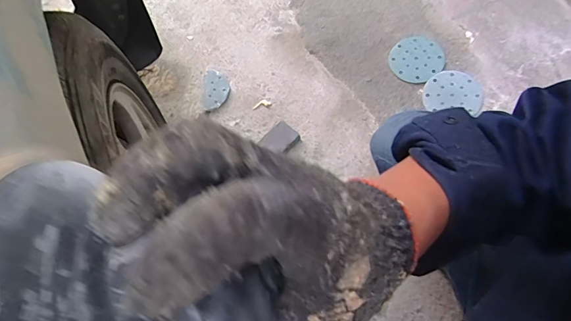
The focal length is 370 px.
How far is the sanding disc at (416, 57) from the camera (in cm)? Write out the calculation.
Edges: (387, 59), (445, 59)
True size ~ 16.5 cm
Apparent size = 445 - 387 = 58 px
Depth = focal length * true size / apparent size = 370 * 16.5 / 58 = 105.3 cm
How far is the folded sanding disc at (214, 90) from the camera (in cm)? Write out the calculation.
Edges: (214, 69), (210, 111)
True size ~ 12.3 cm
Apparent size = sqrt((214 - 210)**2 + (111 - 69)**2) = 42 px
Depth = focal length * true size / apparent size = 370 * 12.3 / 42 = 108.4 cm
